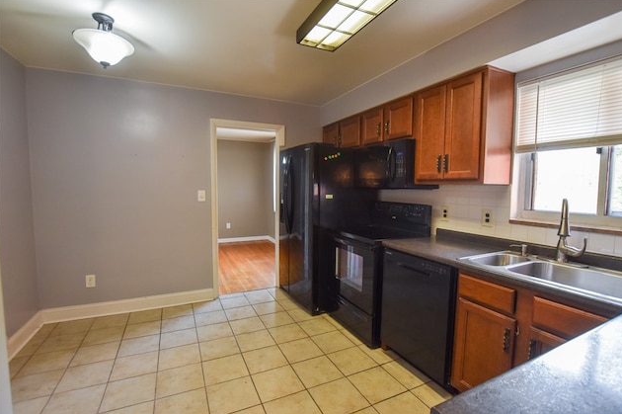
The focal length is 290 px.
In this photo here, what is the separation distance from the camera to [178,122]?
10.3ft

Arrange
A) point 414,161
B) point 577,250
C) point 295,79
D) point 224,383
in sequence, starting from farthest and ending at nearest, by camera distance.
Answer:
point 295,79
point 414,161
point 224,383
point 577,250

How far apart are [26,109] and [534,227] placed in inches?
165

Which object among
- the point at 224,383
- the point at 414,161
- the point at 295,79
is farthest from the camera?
the point at 295,79

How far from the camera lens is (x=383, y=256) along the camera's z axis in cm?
225

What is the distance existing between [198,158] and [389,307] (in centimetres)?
249

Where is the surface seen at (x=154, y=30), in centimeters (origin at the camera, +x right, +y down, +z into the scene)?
(-107, -121, 198)

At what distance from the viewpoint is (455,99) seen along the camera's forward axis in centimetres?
206

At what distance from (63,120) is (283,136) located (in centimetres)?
219

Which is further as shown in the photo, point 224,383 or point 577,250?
point 224,383

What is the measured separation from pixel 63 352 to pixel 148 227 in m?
1.23

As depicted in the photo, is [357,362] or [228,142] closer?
[357,362]

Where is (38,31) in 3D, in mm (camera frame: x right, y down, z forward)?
(-1870, -1209, 1995)

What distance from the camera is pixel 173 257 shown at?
3.18 m

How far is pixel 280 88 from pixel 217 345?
2.58 metres

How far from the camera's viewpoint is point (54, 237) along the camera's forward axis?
9.03ft

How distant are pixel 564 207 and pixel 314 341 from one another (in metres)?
2.00

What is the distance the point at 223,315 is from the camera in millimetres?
2953

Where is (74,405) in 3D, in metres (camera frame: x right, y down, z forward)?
(-1.42, 1.19, 1.74)

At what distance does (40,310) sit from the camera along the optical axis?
2734mm

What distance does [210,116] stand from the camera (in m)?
3.27

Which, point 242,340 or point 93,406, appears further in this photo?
point 242,340

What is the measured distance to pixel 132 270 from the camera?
3026mm
